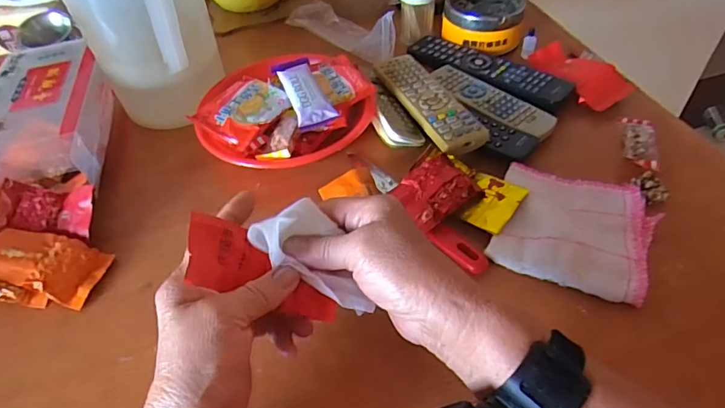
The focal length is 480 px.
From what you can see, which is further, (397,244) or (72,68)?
(72,68)

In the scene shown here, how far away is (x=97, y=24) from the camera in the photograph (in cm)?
47.7

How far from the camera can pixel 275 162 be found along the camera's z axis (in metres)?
0.468

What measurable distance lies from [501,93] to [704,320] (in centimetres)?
29.2

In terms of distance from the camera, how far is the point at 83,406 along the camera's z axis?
34.8cm

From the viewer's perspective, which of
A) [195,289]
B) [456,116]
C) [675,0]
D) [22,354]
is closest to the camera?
[195,289]

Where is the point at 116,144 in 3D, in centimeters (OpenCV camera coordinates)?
(-28.4, -6.9, 54.8)

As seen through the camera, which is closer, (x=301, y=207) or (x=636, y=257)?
(x=301, y=207)

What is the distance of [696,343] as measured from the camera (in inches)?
13.98

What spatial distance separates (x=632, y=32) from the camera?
121.2 cm

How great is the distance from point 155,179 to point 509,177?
1.191 feet

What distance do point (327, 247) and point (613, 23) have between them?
3.718 feet

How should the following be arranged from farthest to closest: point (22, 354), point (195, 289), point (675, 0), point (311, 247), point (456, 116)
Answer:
point (675, 0) → point (456, 116) → point (22, 354) → point (311, 247) → point (195, 289)

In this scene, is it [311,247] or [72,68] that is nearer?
[311,247]

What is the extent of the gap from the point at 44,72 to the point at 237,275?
15.01 inches

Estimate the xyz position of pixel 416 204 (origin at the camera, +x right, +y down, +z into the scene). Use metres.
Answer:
(0.047, 0.000, 0.423)

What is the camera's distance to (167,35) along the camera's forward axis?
1.466 ft

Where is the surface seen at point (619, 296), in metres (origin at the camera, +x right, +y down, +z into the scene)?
(0.198, 0.071, 0.369)

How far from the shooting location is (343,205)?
0.331 m

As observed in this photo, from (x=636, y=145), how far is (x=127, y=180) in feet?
1.726

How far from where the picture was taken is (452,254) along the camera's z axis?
0.403 metres

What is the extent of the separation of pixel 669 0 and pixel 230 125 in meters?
1.209

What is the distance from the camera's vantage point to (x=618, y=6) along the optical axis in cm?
110.8
